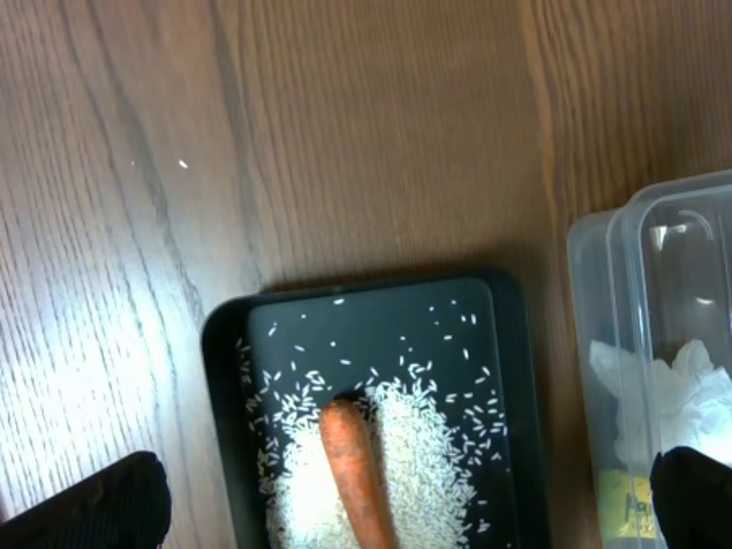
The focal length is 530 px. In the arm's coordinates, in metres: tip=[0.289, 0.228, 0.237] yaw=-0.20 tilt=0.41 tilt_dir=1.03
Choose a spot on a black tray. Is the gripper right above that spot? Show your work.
Black tray: at (361, 318)
Going straight down, the gripper lands at: (350, 316)
Gap right in the picture ≈ 0.007 m
Gap up in the picture ≈ -0.001 m
Picture right, in the arm's axes = (cos(yaw), sin(yaw)) = (cos(-0.20), sin(-0.20)) = (0.980, -0.199)
Picture up, in the arm's axes = (-sin(yaw), cos(yaw)) = (0.199, 0.980)
Move = gap right * picture right + gap up * picture up = 0.007 * (0.980, -0.199) + (-0.001) * (0.199, 0.980) = (0.007, -0.002) m
Target = tip + move = (0.289, 0.228) + (0.007, -0.002) = (0.296, 0.226) m
Distance to move = sqrt(0.007^2 + (-0.002)^2) = 0.007 m
Lined up (within 0.02 m)? 0.007 < 0.02, so yes
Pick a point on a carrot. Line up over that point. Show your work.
Carrot: at (344, 434)
Going straight down, the gripper lands at: (350, 316)
Gap right in the picture ≈ -0.006 m
Gap up in the picture ≈ -0.068 m
Picture right, in the arm's axes = (cos(yaw), sin(yaw)) = (cos(-0.20), sin(-0.20)) = (0.980, -0.199)
Picture up, in the arm's axes = (-sin(yaw), cos(yaw)) = (0.199, 0.980)
Move = gap right * picture right + gap up * picture up = -0.006 * (0.980, -0.199) + (-0.068) * (0.199, 0.980) = (-0.019, -0.065) m
Target = tip + move = (0.289, 0.228) + (-0.019, -0.065) = (0.270, 0.163) m
Distance to move = sqrt((-0.019)^2 + (-0.065)^2) = 0.068 m
Already lined up (within 0.02 m)? 0.068 >= 0.02, so no
